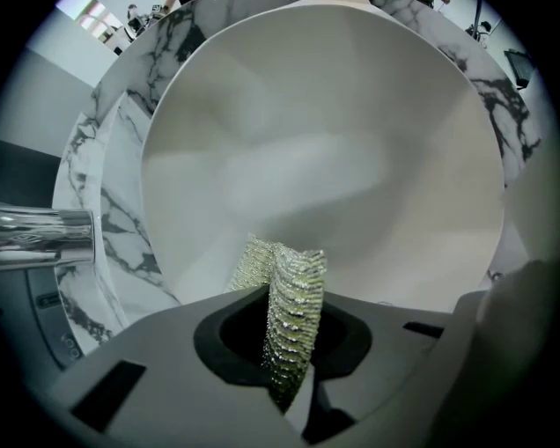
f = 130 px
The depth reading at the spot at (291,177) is 143 mm.
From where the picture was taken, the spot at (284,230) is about 152 mm away.
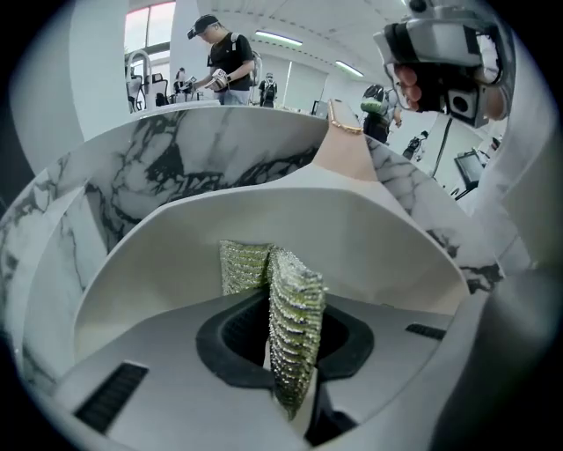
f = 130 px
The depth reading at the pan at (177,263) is 78 mm.
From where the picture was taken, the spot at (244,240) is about 103 mm away.
